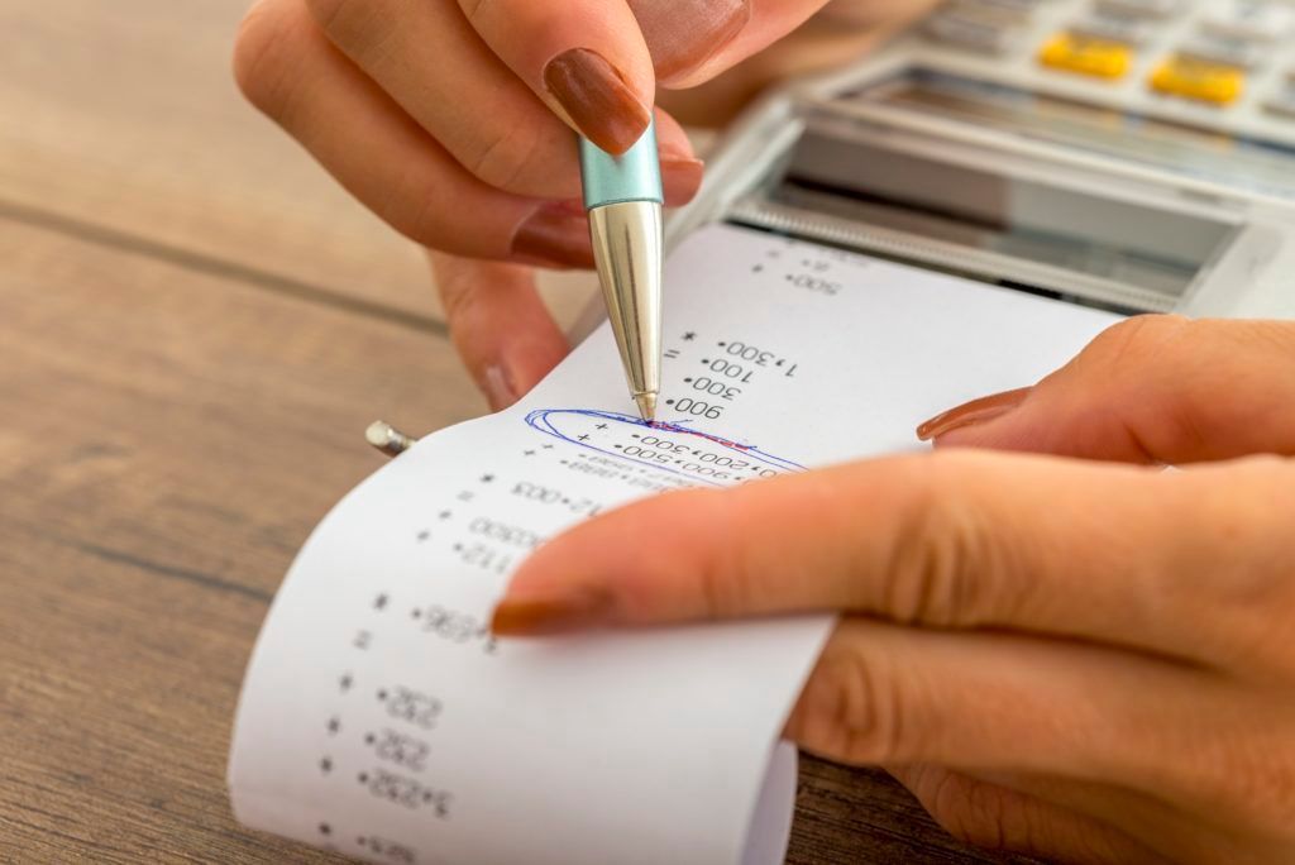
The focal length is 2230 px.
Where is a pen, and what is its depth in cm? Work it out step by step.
Position in the image: (630, 253)
Opposite edges: (619, 157), (645, 419)
Size in the image = √((645 − 619)² + (419 − 157)²) = 263 px
True size ≈ 3.2 cm
Depth = focal length × true size / size in the image = 2230 × 3.2 / 263 = 27.1 cm
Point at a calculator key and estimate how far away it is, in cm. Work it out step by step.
Position in the image: (1086, 55)
Opposite edges: (1040, 49), (1131, 61)
Size in the image = √((1131 − 1040)² + (61 − 49)²) = 92 px
True size ≈ 1.5 cm
Depth = focal length × true size / size in the image = 2230 × 1.5 / 92 = 36.4 cm
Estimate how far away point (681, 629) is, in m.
0.214
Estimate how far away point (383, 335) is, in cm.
35.8
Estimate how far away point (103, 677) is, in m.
0.275
